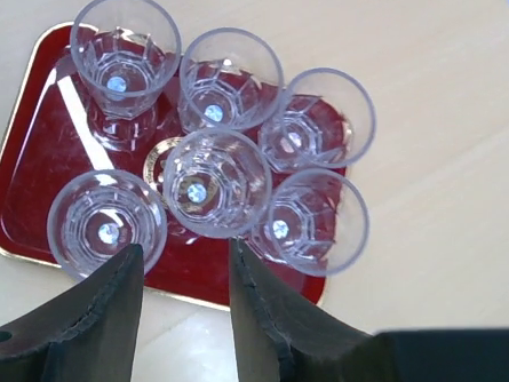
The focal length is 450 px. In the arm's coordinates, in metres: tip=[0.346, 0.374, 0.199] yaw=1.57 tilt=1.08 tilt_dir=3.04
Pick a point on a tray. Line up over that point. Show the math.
Tray: pixel (42, 153)
Where the gripper would land: (147, 270)
Gap right in the image ~ -0.074 m
Gap up in the image ~ 0.079 m
Image right, in the arm's axes = (cos(yaw), sin(yaw)) = (cos(1.57), sin(1.57)) = (0.001, 1.000)
Image up, in the arm's axes = (-sin(yaw), cos(yaw)) = (-1.000, 0.001)
Move = gap right * image right + gap up * image up = -0.074 * (0.001, 1.000) + 0.079 * (-1.000, 0.001) = (-0.079, -0.074) m
New position = tip + move = (0.346, 0.374) + (-0.079, -0.074) = (0.267, 0.300) m
Distance to move = sqrt((-0.079)**2 + (-0.074)**2) = 0.108 m
Lined up already (within 0.02 m)? 0.108 >= 0.02, so no
